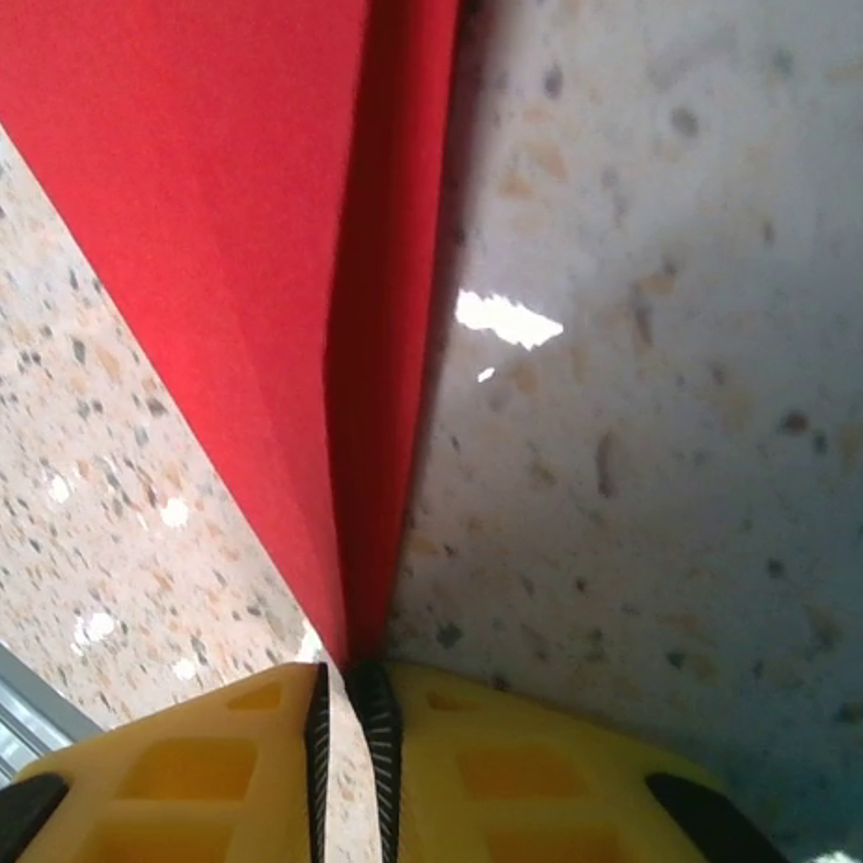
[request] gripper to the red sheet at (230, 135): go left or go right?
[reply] Left.
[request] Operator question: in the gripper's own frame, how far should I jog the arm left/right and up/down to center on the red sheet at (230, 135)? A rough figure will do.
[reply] 12 mm to the left; 66 mm up.
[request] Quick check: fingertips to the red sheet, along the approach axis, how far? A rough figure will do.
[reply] 6 mm.
